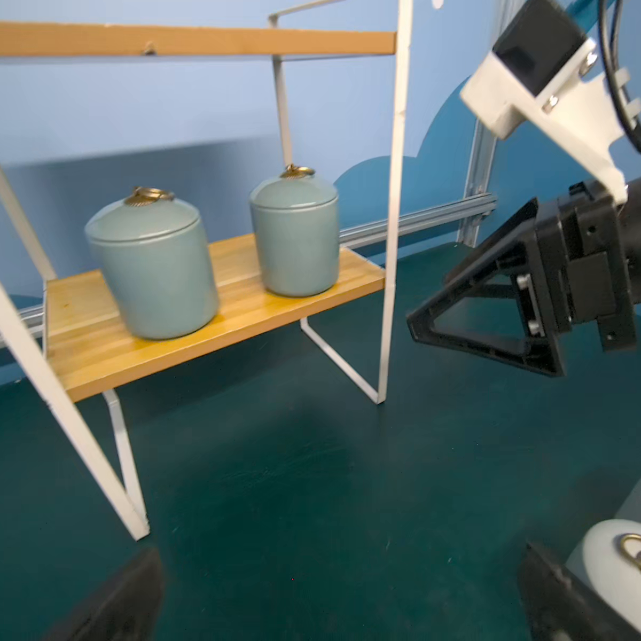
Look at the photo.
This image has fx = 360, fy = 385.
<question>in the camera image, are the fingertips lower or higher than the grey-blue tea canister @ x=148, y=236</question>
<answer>lower</answer>
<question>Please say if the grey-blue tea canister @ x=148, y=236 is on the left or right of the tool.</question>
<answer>left</answer>
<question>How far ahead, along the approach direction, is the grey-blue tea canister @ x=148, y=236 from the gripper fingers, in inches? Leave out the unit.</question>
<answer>6.7</answer>
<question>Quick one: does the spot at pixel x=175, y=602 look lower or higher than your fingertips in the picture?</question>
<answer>lower</answer>
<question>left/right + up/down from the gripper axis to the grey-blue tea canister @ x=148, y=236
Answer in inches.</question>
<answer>4.8 left and 1.8 up</answer>
